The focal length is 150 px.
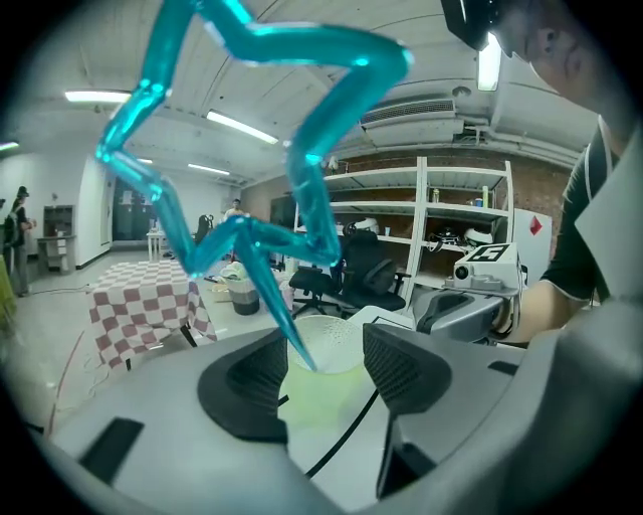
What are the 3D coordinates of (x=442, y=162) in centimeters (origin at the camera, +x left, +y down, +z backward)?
(-182.1, -142.0, -175.4)

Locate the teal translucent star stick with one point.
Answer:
(346,105)

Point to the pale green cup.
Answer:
(334, 370)

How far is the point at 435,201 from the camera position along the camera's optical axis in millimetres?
1461

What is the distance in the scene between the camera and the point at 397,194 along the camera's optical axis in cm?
221.1

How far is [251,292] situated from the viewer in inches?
61.03

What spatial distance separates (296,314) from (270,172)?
14.700ft

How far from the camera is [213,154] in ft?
10.446

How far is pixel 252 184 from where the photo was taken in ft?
16.688

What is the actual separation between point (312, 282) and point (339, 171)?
1.925m

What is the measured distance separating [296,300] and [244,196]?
545.0cm

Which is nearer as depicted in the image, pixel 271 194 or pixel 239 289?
pixel 239 289

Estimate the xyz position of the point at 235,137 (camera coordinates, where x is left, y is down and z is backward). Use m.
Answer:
(1.913, -2.568, -2.540)

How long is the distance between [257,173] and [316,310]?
5.161 m

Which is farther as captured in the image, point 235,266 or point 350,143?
point 350,143

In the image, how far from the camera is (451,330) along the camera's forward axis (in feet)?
0.314

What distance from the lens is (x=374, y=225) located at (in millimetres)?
2095

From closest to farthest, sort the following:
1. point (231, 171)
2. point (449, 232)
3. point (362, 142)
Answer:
point (449, 232) < point (362, 142) < point (231, 171)

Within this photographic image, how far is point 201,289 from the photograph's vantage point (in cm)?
182.6
